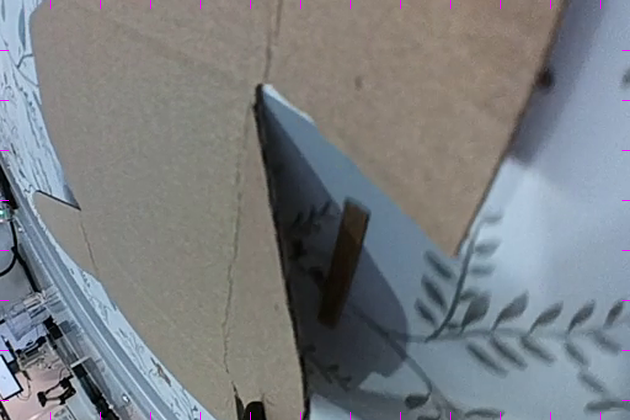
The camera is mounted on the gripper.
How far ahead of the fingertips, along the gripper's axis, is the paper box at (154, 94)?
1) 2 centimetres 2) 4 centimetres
2
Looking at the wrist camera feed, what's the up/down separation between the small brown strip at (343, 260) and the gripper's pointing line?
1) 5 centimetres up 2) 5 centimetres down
1
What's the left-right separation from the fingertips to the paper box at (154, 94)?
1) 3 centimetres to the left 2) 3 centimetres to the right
1
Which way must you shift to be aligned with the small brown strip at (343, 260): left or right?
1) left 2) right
2
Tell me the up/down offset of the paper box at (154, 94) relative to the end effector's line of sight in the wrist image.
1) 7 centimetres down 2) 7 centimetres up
2
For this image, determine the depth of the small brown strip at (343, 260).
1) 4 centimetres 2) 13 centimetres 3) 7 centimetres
3
